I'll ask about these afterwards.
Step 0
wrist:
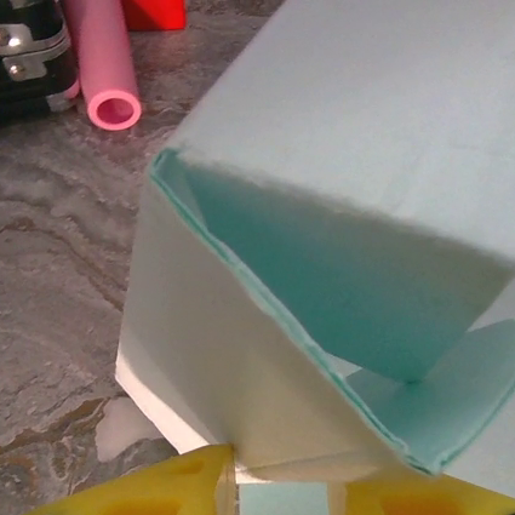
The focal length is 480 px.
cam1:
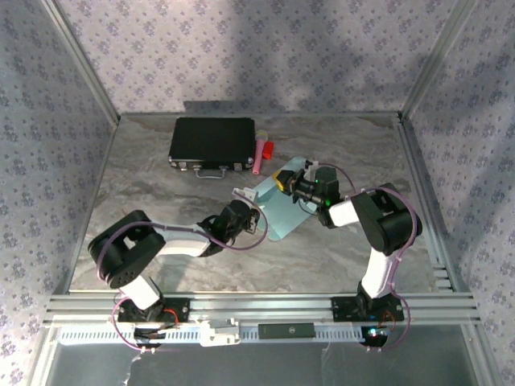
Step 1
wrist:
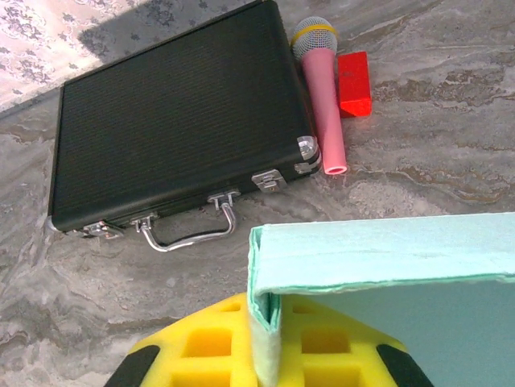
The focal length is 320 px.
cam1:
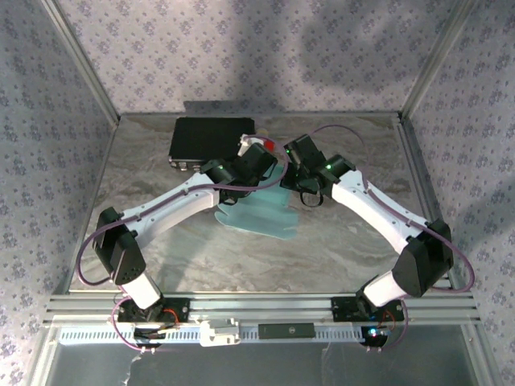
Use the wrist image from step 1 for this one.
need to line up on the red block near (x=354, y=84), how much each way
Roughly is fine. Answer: Go 4 inches to the right and 1 inch up.
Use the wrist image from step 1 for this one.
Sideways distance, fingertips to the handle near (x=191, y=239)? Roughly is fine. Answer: My estimate is 3 inches to the left.
